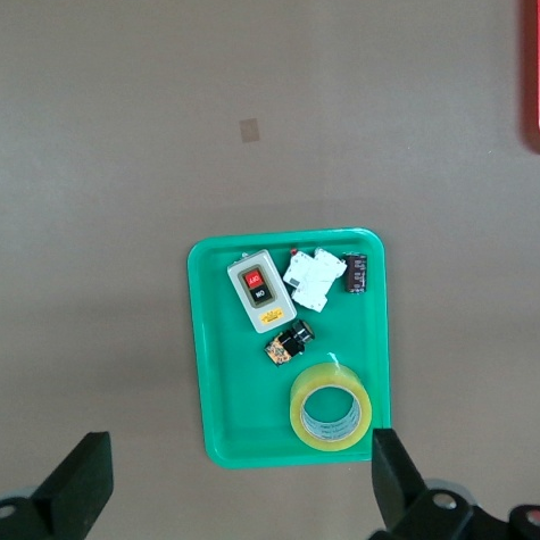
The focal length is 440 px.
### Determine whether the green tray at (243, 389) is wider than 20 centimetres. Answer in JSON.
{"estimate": true}

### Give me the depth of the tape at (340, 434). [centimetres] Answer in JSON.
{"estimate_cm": 61.0}

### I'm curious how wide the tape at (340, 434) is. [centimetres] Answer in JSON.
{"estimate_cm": 10.9}

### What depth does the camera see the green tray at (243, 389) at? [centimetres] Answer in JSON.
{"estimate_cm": 64.1}

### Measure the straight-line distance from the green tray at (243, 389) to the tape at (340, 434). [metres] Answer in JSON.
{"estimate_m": 0.150}

